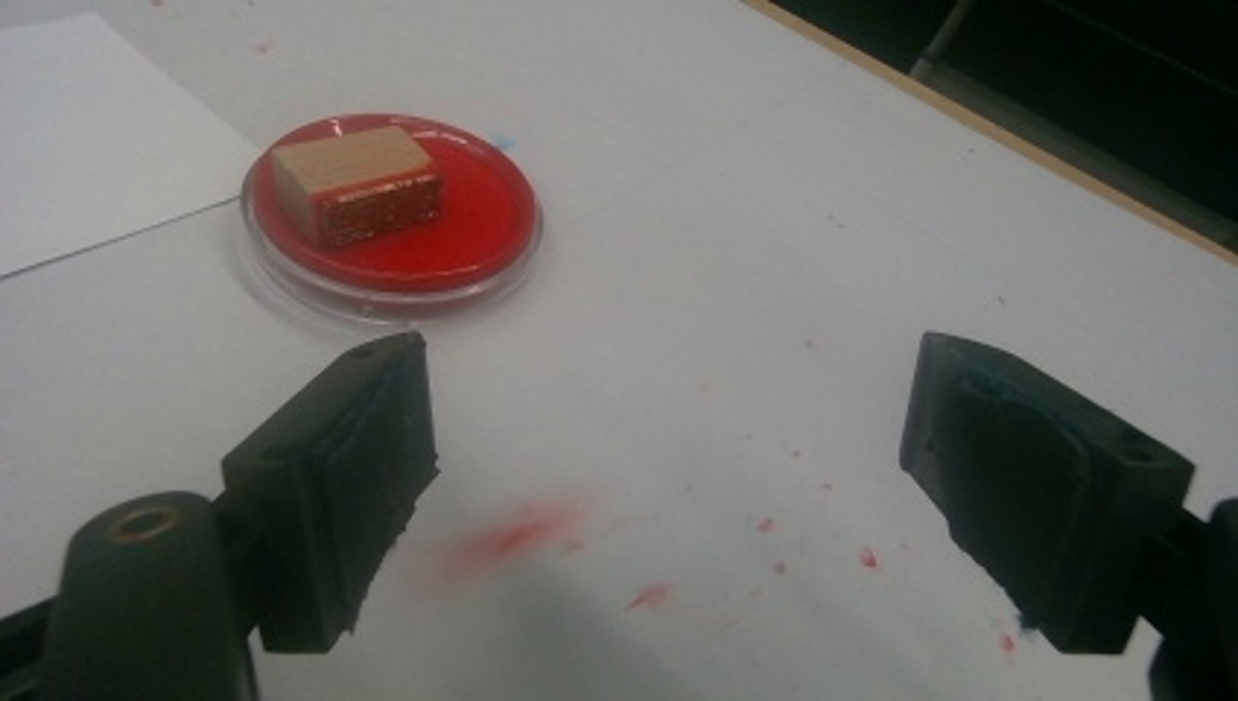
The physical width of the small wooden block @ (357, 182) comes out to 3.8 centimetres.
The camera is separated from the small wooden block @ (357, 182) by 15.4 centimetres.
